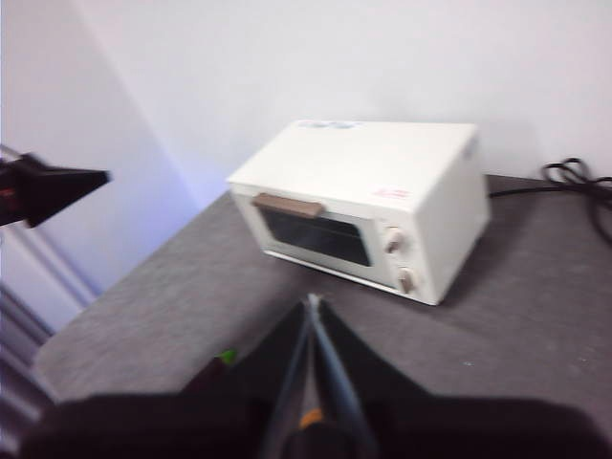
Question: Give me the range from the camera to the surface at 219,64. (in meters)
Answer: I'd say 1.068m.

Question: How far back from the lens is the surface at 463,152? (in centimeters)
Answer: Estimated at 59.5cm.

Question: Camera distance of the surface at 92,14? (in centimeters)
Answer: 123.9cm.

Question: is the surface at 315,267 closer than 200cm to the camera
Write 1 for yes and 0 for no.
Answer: 1

